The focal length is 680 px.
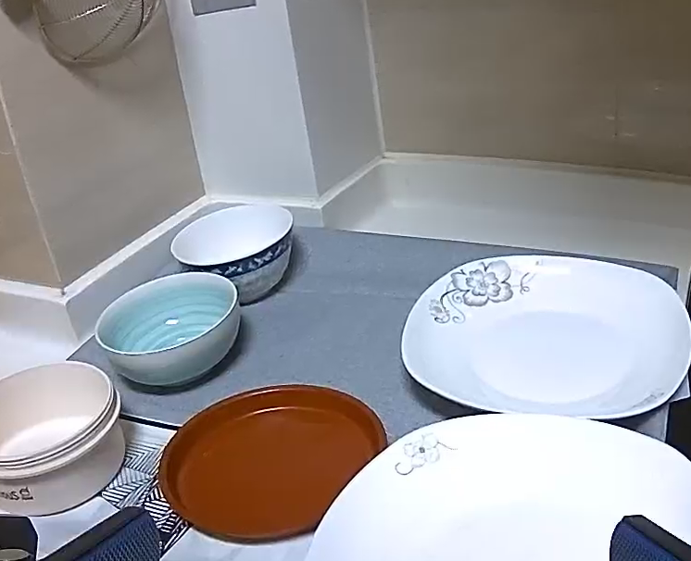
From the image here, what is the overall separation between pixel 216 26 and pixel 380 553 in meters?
0.528

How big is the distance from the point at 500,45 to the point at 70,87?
1.376ft

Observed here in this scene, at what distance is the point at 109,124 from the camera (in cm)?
64.2

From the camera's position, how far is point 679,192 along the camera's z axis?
0.632 meters

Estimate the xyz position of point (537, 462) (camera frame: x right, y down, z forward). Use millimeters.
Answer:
(111, 104, 385)

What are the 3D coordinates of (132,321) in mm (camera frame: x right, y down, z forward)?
(-182, 33, 584)

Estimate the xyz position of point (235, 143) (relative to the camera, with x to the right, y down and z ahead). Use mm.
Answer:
(-115, -145, 721)

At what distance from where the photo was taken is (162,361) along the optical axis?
51.0 centimetres

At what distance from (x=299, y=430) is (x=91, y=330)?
274 mm

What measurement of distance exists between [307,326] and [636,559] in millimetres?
485

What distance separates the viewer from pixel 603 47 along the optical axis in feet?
2.051

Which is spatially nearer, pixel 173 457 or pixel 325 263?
pixel 173 457

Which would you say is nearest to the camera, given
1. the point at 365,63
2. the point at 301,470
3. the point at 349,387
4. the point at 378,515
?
the point at 378,515

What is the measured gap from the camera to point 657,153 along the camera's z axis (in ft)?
2.117

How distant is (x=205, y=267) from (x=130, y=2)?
256mm

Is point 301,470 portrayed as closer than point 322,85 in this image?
Yes

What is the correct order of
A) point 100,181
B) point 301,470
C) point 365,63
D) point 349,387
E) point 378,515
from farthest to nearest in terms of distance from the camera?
point 365,63 > point 100,181 > point 349,387 > point 301,470 > point 378,515

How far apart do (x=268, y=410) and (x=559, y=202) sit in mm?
387

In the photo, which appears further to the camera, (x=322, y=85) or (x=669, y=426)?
(x=322, y=85)

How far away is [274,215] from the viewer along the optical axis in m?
0.668

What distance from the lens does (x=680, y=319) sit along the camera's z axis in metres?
0.468

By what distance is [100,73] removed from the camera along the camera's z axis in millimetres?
620

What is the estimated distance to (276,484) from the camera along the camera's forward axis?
1.402 ft
